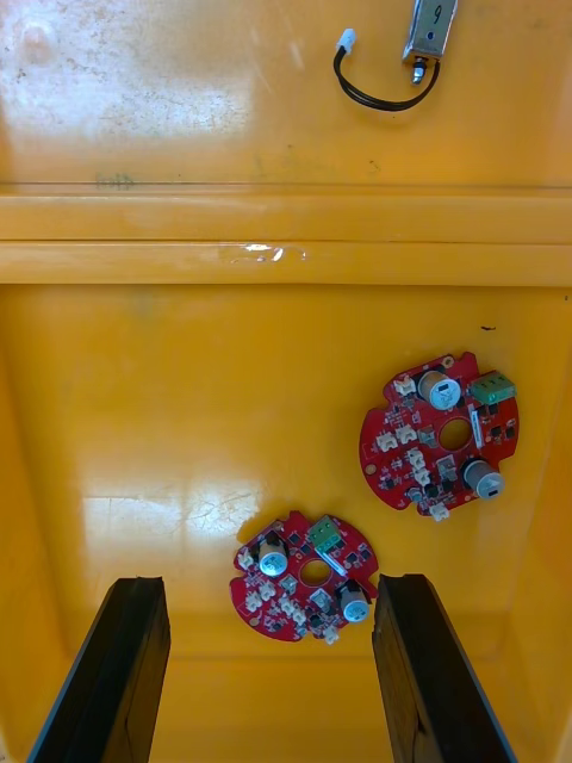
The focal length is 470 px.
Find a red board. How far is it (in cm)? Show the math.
Pixel: (392, 478)
Endpoints: (374, 492), (475, 400)
Size in pixels = √((475 - 374)² + (492 - 400)²) = 137 px
Real size ≈ 7.4 cm
Distance from the camera = focal length × real size / size in pixels = 470 × 7.4 / 137 = 25.4 cm
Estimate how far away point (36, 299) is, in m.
0.237
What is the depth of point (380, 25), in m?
0.194
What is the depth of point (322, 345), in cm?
24.4
